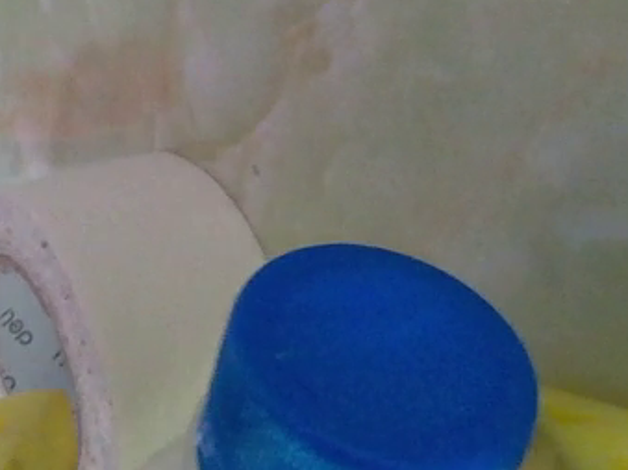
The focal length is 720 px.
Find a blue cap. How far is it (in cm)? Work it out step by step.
Position in the image: (367, 387)
Edge pixels: (211, 381), (520, 465)
Apparent span = sqrt((520 - 211)^2 + (465 - 381)^2) = 320 px
True span: about 3.1 cm
Depth = focal length * true span / apparent span = 720 * 3.1 / 320 = 7.0 cm
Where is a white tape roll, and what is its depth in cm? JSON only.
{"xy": [126, 267], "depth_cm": 11.7}
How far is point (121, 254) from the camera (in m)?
0.118
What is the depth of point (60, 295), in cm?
11.5
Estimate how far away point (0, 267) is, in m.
0.132
